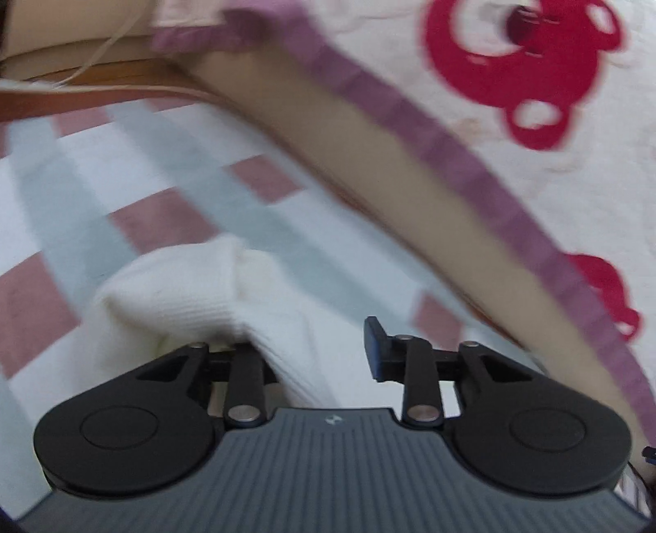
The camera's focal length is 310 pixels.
In this photo, of pixel [306, 48] and the checked sheet seen at [74, 172], the more distant one is pixel [306, 48].
Relative to the camera, pixel [370, 125] sits at a depth of 0.325 meters.
Of pixel [464, 127] and pixel [424, 261], the camera is farther from pixel [424, 261].
The depth of the purple ruffle seen at [472, 164] is 0.287 meters.
The purple ruffle seen at [472, 164] and pixel [463, 335] are 0.185 meters apart.
